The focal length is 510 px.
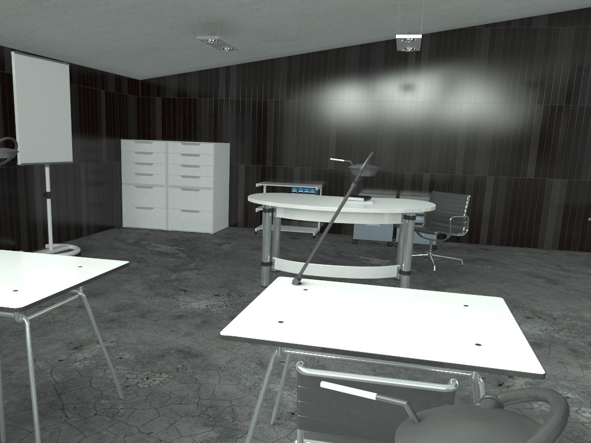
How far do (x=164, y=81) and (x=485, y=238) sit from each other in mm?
4784

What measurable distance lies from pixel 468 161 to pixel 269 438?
16.7ft

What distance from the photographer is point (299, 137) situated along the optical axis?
6.79 meters

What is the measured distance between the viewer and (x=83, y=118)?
19.5 ft

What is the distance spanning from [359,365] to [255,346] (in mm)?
633

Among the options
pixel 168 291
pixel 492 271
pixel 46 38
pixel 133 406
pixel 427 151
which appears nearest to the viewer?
pixel 133 406

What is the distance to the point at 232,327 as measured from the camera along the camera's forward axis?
61.9 inches

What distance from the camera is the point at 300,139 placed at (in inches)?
267

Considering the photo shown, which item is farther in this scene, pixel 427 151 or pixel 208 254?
pixel 427 151

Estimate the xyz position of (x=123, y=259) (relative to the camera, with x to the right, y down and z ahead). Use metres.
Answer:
(-1.72, 0.38, 5.10)

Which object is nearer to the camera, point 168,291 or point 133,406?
point 133,406

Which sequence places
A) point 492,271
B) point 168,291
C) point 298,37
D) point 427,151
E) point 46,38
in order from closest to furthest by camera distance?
point 168,291, point 46,38, point 492,271, point 298,37, point 427,151

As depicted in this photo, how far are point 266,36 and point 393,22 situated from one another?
54.8 inches

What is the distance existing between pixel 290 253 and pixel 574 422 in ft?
11.8

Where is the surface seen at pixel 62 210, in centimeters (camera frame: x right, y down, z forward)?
(-259, -13, 569)

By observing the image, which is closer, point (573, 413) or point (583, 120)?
point (573, 413)

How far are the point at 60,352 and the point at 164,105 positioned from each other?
16.0 feet

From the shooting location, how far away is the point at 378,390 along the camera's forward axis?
4.08 feet

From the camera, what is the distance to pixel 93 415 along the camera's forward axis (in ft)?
7.45

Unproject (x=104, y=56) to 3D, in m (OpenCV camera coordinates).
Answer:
(-2.08, -1.80, 5.58)

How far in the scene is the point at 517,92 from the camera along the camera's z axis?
6.16 metres

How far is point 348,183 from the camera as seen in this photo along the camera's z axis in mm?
6747

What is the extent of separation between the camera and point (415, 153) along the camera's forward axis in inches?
256
